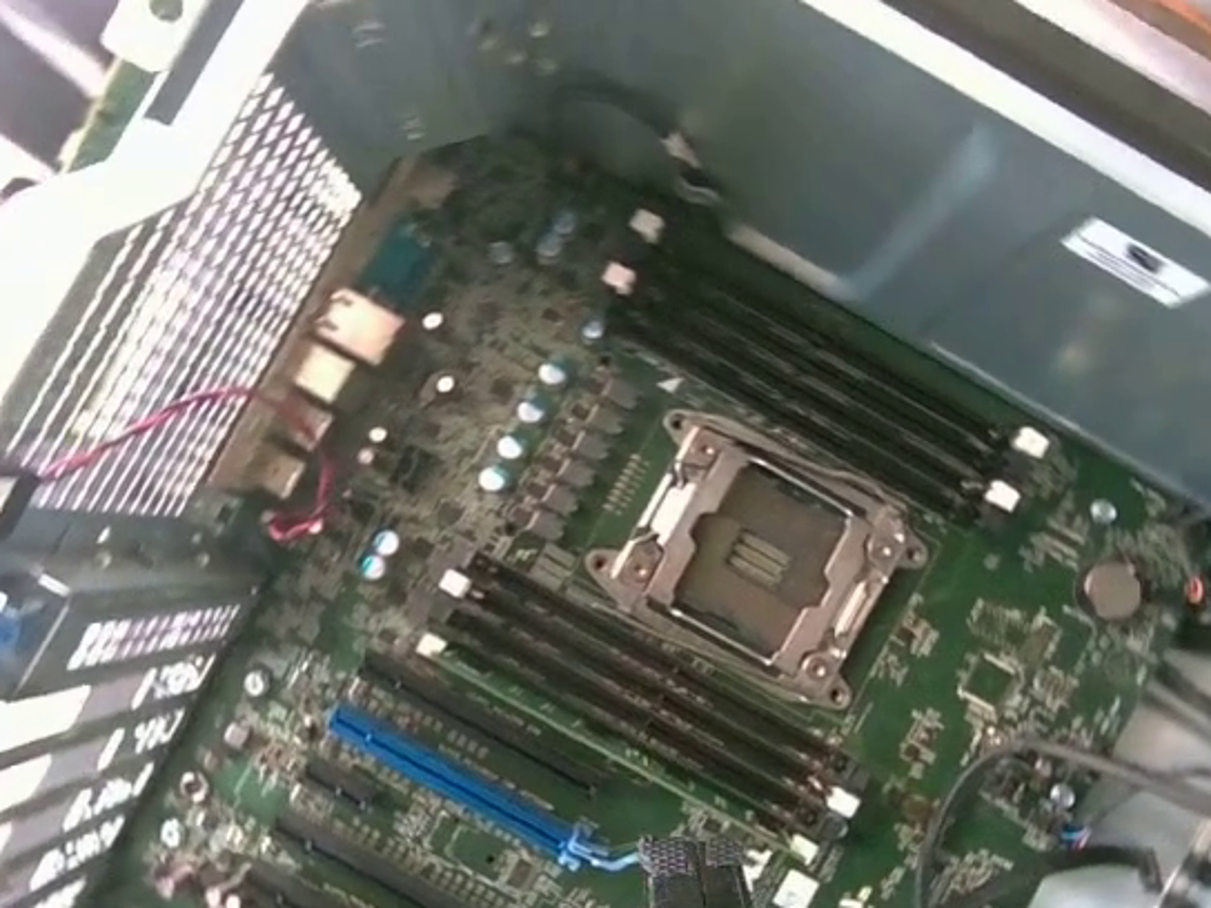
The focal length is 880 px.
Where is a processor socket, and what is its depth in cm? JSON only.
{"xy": [764, 555], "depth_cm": 30.6}
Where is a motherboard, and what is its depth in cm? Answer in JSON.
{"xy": [680, 557], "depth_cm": 29.8}
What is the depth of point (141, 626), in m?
0.230
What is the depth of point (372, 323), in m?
0.275
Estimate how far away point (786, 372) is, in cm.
30.4
